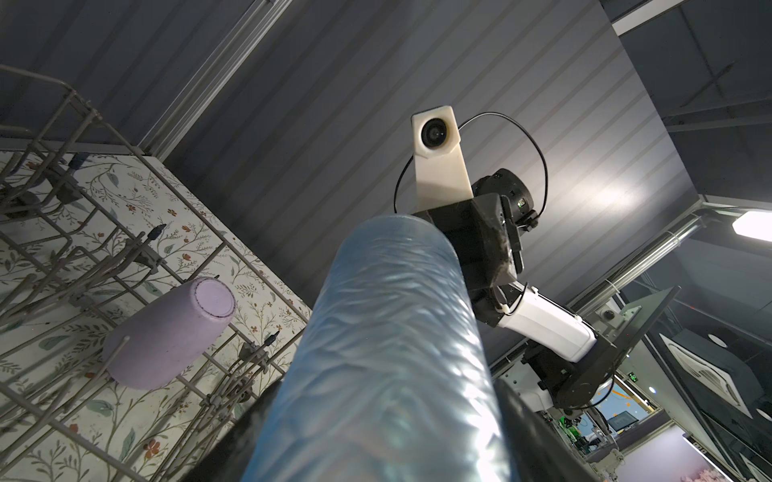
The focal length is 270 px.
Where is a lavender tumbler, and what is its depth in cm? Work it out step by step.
Pixel: (181, 323)
Endpoints: (149, 304), (192, 362)
Apparent span = sqrt((192 - 149)^2 + (362 - 304)^2) = 72 px
True span: about 6.9 cm
Depth = focal length * true span / apparent span = 270 * 6.9 / 72 = 25.9 cm
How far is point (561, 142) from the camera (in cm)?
65.4
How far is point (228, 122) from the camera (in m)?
0.63
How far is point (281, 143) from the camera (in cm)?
64.2
